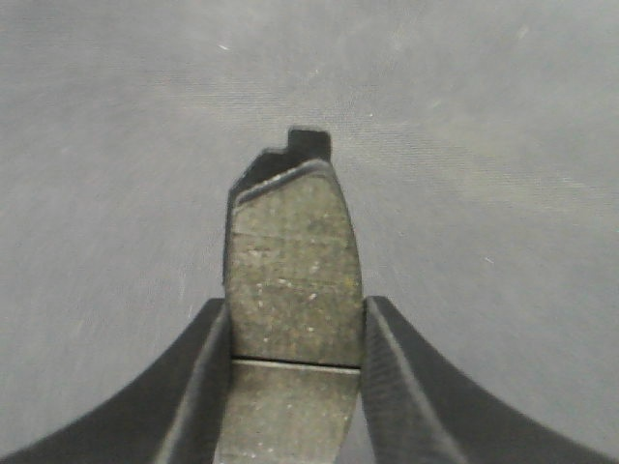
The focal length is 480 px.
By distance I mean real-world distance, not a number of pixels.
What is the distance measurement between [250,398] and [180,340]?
1.20 inches

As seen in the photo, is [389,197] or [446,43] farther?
[446,43]

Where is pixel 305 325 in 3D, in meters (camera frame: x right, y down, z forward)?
(0.002, 0.028, 0.117)

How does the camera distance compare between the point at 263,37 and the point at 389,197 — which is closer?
the point at 389,197

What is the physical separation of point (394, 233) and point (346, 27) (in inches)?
7.80

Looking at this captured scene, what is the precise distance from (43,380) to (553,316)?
0.362 metres

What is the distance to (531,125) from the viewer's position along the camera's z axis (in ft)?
1.313

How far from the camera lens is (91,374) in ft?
1.088

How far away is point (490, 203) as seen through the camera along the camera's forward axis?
376mm

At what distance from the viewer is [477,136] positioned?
0.396 m

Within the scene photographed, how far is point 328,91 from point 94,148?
199 mm

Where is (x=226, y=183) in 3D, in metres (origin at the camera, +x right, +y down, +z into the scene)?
(-0.057, -0.022, 0.382)

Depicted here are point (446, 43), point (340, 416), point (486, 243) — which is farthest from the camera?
point (446, 43)

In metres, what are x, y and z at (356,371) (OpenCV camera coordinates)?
(0.014, 0.040, 0.118)

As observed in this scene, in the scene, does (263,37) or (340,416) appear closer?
(340,416)

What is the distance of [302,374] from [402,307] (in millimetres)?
245

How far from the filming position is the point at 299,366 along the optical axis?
0.385 ft

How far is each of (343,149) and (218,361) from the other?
0.306m

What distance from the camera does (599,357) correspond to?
13.29 inches

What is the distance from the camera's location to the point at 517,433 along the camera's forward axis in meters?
0.068

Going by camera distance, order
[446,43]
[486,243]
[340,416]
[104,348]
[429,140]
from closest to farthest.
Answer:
[340,416] < [104,348] < [486,243] < [429,140] < [446,43]

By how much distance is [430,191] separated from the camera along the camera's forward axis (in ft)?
1.244

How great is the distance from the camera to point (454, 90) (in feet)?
1.351
